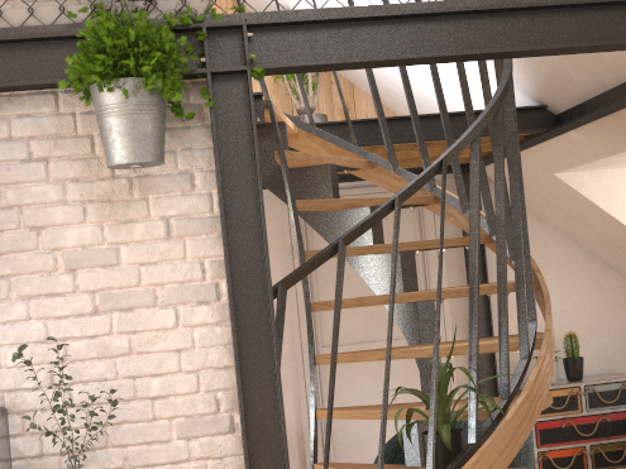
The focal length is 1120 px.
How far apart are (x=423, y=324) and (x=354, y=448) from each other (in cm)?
371

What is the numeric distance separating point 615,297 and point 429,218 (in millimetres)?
1604

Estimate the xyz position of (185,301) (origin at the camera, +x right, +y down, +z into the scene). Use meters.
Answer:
(-0.41, 0.22, 3.60)

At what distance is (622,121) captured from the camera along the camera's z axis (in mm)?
5689

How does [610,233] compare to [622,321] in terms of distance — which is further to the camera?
[622,321]

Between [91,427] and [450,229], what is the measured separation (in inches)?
214

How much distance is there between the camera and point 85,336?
3564 millimetres

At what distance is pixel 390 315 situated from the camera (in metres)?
3.87

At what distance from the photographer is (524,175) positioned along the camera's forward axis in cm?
779

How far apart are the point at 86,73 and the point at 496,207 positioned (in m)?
1.71

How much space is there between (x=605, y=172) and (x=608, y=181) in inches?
2.5

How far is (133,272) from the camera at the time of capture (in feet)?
11.8

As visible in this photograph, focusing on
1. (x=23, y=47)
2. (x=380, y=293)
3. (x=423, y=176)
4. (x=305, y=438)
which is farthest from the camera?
(x=305, y=438)

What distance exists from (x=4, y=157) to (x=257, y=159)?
0.79m

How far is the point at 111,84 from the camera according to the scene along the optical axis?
10.8 feet

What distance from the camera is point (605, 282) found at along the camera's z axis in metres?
8.62

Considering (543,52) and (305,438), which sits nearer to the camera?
(543,52)

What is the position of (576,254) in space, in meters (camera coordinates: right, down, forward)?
(2.04, 0.16, 8.61)

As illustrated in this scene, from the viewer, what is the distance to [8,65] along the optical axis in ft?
11.6

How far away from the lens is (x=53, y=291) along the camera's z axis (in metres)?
3.56

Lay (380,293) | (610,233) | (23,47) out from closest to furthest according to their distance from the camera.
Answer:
(23,47) < (380,293) < (610,233)

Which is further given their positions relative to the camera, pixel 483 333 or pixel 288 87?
pixel 483 333

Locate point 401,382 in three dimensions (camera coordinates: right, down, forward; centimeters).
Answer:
(67, 112, 842)
